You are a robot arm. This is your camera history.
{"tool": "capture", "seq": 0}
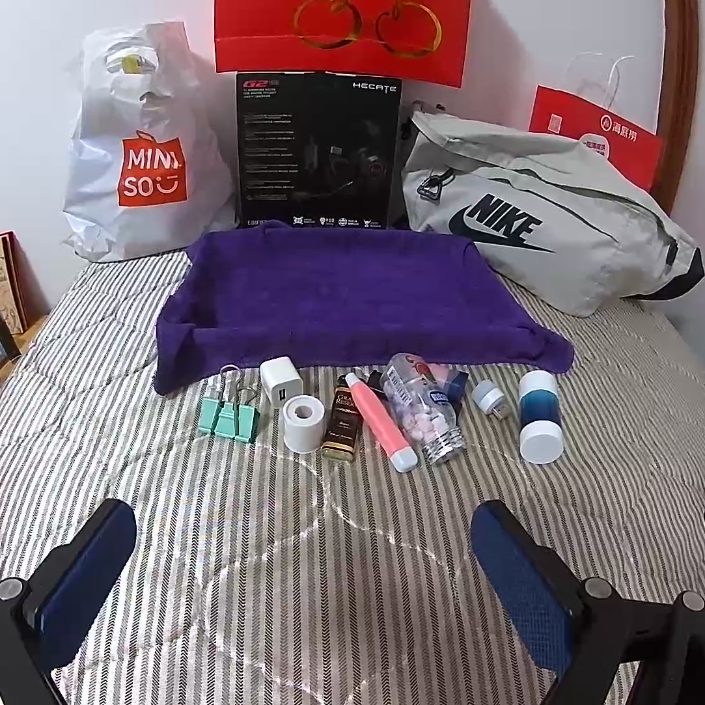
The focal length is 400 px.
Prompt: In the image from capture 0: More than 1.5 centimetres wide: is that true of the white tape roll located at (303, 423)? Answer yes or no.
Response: yes

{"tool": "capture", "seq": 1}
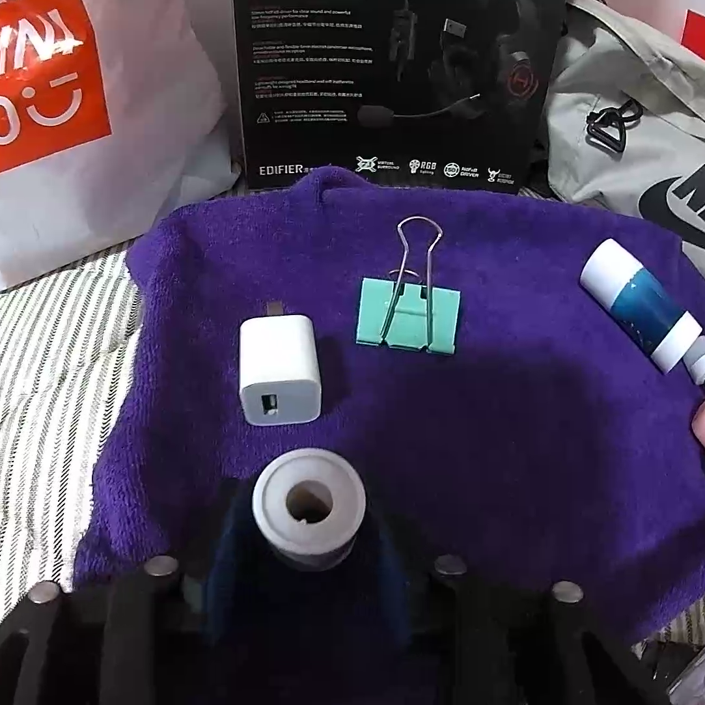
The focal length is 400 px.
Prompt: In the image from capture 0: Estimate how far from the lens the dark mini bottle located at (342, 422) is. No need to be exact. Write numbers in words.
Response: twenty-nine centimetres

